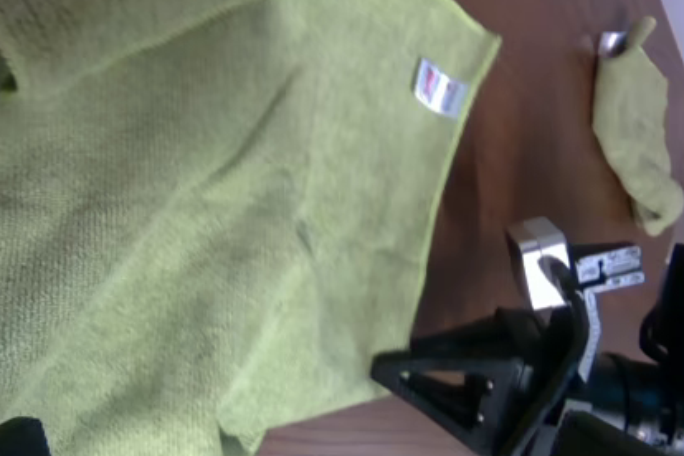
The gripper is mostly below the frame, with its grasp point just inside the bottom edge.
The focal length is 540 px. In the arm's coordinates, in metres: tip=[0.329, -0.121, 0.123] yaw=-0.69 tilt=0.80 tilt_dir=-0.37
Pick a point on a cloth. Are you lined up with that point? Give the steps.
Cloth: at (85, 314)
Going straight down, the gripper lands at: (59, 305)
Offset right in the picture ~ 0.009 m
Offset up in the picture ~ -0.006 m
Picture right, in the arm's axes = (cos(yaw), sin(yaw)) = (cos(-0.69), sin(-0.69)) = (0.771, -0.637)
Picture up, in the arm's axes = (-sin(yaw), cos(yaw)) = (0.637, 0.771)
Move = offset right * picture right + offset up * picture up = 0.009 * (0.771, -0.637) + (-0.006) * (0.637, 0.771) = (0.003, -0.010) m
Goal = tip + move = (0.329, -0.121) + (0.003, -0.010) = (0.332, -0.131) m
Distance to move = sqrt(0.003**2 + (-0.010)**2) = 0.010 m
Lined up (within 0.02 m)? 0.010 < 0.02, so yes
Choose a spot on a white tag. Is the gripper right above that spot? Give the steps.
White tag: at (438, 91)
Going straight down, the gripper lands at: (59, 305)
Offset right in the picture ~ 0.232 m
Offset up in the picture ~ 0.075 m
Picture right, in the arm's axes = (cos(yaw), sin(yaw)) = (cos(-0.69), sin(-0.69)) = (0.771, -0.637)
Picture up, in the arm's axes = (-sin(yaw), cos(yaw)) = (0.637, 0.771)
Move = offset right * picture right + offset up * picture up = 0.232 * (0.771, -0.637) + 0.075 * (0.637, 0.771) = (0.227, -0.090) m
Goal = tip + move = (0.329, -0.121) + (0.227, -0.090) = (0.556, -0.211) m
Distance to move = sqrt(0.227**2 + (-0.090)**2) = 0.244 m
Lined up (within 0.02 m)? 0.244 >= 0.02, so no
